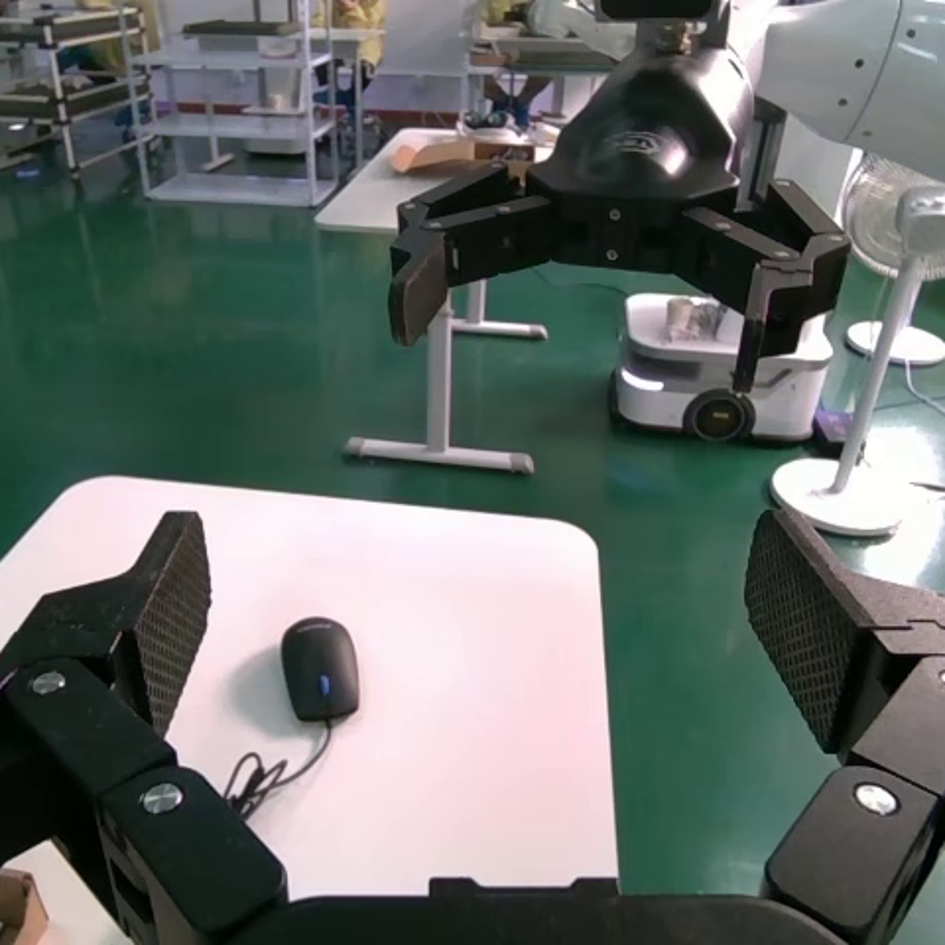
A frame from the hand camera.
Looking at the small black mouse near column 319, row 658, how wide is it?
5.3 centimetres.

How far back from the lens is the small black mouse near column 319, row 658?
62.5 centimetres.

